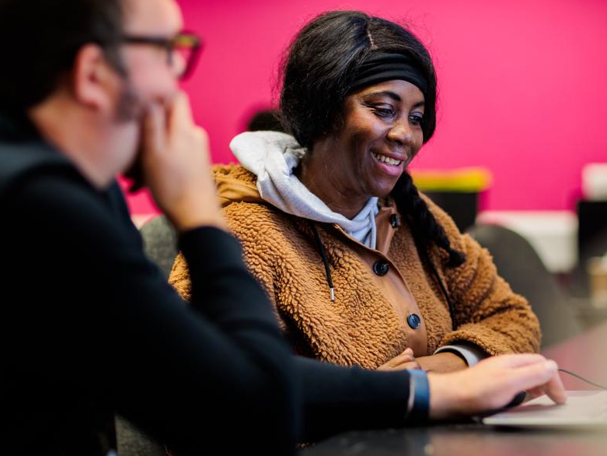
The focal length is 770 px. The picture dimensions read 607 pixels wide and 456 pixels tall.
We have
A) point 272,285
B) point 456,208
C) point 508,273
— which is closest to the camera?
point 272,285

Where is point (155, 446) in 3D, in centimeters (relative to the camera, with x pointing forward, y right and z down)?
(152, -29, 43)

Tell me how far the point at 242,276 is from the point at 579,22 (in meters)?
4.21

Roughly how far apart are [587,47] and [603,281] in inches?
62.6

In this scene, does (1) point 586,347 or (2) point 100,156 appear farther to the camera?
(1) point 586,347

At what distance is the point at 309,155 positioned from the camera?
162 centimetres

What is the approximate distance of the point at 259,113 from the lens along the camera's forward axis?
123 inches

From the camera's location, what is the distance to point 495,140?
4.54 m

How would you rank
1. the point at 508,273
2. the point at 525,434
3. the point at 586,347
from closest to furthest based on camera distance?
the point at 525,434, the point at 586,347, the point at 508,273

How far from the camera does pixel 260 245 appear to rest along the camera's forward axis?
141 cm

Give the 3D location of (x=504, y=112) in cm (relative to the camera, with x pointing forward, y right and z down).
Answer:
(452, 119, -68)

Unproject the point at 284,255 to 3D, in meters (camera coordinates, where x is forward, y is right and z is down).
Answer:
(1.41, -0.03, 0.05)

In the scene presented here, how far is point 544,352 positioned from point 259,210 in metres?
0.71

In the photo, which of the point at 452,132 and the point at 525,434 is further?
the point at 452,132

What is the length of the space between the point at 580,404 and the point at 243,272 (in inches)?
23.5

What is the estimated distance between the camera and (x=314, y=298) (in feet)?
4.63

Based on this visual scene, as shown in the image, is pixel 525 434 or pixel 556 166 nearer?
pixel 525 434

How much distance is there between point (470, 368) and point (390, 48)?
28.0 inches

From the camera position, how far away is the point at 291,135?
5.53 ft

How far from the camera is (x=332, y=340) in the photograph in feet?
4.52

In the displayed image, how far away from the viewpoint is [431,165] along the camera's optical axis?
15.1 feet

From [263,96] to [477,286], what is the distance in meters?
3.13

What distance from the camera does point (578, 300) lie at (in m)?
3.43
